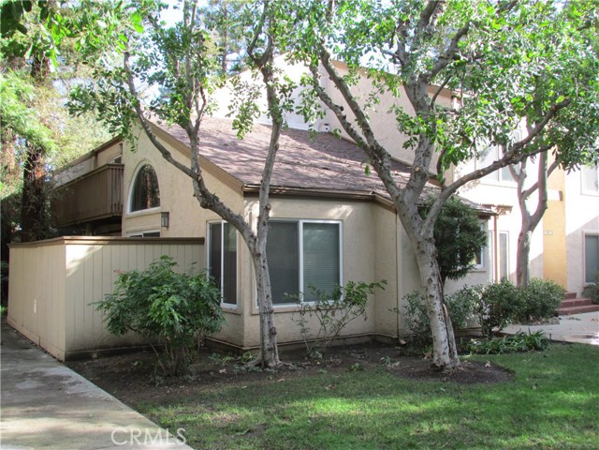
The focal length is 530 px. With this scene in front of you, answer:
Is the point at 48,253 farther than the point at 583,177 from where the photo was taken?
No

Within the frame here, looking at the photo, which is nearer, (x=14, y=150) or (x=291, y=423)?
(x=291, y=423)

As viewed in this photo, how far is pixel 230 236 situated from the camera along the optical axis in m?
9.76

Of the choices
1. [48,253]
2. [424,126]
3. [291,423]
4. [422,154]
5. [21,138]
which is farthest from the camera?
[21,138]

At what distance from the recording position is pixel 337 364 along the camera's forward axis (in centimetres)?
859

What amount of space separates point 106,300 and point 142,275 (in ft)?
2.30

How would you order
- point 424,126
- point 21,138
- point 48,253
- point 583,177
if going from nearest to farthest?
point 424,126 → point 48,253 → point 21,138 → point 583,177

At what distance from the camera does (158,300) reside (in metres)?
7.16

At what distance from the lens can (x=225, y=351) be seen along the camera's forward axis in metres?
9.62

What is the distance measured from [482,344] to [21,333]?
1027 centimetres

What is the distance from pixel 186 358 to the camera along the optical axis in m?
7.77

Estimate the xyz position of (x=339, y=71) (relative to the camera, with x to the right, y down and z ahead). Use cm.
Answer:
(126, -483, 1673)

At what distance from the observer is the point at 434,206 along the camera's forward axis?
302 inches

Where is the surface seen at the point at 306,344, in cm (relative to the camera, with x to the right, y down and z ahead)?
(12, 208, 923)

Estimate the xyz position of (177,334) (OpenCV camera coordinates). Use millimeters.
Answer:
(-1707, 1523, 7410)

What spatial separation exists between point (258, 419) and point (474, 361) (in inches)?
163

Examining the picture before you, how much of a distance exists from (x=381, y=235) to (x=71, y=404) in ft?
21.1

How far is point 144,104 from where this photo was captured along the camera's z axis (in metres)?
9.64

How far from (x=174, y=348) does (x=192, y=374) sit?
542 millimetres

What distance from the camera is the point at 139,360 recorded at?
9.02 m

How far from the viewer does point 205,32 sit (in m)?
8.28

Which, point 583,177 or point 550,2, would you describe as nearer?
point 550,2

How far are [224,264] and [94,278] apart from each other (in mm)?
2319
